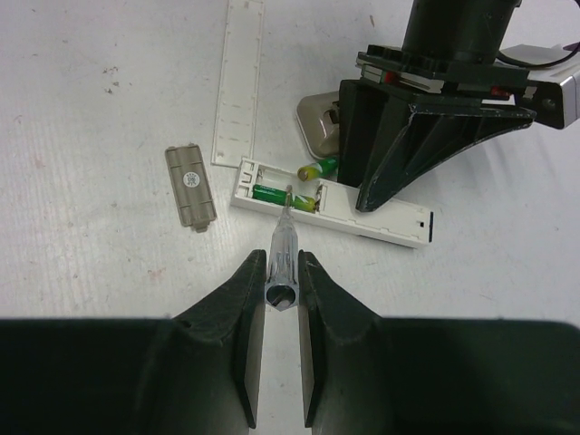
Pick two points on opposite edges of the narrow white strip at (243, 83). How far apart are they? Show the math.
Actual size ≈ 2.9 cm
Edge pixels: (219, 81), (257, 85)
Size in the image = sqrt((257 - 219)^2 + (85 - 81)^2) = 38 px
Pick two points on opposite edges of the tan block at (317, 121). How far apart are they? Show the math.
Actual size ≈ 4.9 cm
Edge pixels: (317, 94), (319, 159)
Size in the image = sqrt((319 - 317)^2 + (159 - 94)^2) = 65 px
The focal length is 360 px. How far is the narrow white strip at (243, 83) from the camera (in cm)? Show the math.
Depth = focal length * actual size / size in the image = 360 * 2.9 / 38 = 27.5 cm
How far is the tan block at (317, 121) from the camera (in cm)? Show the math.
Depth = focal length * actual size / size in the image = 360 * 4.9 / 65 = 27.1 cm
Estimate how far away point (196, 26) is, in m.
0.275
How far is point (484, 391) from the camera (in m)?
0.030
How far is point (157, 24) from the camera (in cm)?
26.7
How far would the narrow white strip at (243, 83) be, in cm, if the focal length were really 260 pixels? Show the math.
Depth = focal length * actual size / size in the image = 260 * 2.9 / 38 = 19.8 cm
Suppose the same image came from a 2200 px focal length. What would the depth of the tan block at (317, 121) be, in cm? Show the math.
Depth = focal length * actual size / size in the image = 2200 * 4.9 / 65 = 165.8 cm
